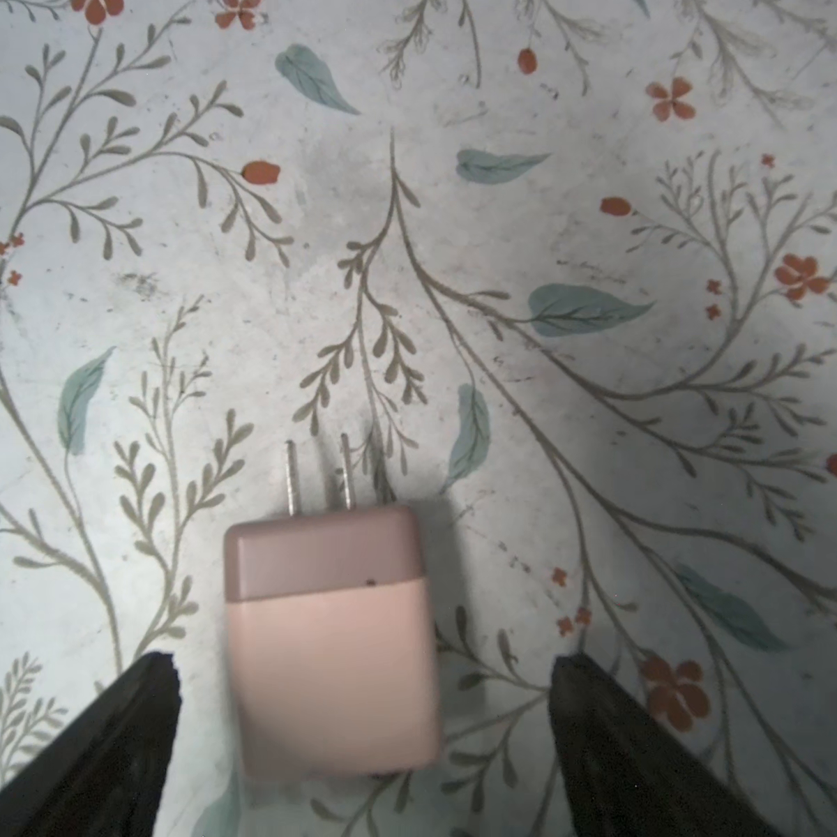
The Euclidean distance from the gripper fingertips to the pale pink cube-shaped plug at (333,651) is 0.01 meters.
